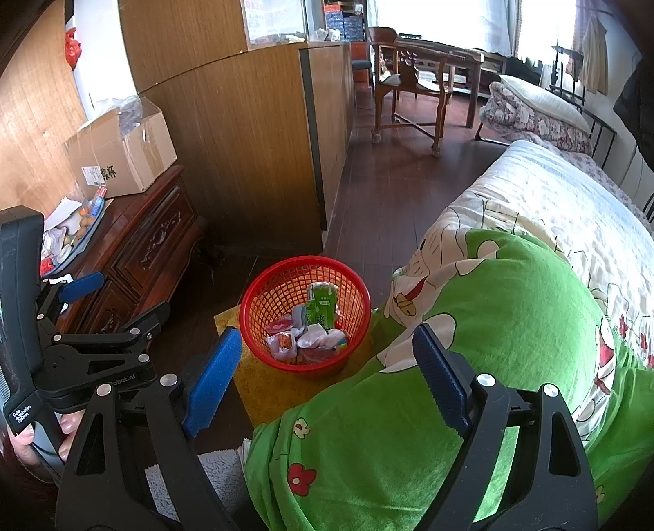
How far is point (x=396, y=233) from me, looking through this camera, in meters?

Roughly 0.96 m.

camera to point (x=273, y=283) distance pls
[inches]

Roughly 18 in.

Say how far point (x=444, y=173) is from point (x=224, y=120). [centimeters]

Roughly 116 cm.

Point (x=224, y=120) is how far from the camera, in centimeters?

Roughly 57 cm.

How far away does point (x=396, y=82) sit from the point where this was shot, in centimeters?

Roughly 115 cm.

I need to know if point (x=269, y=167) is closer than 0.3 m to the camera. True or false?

False.

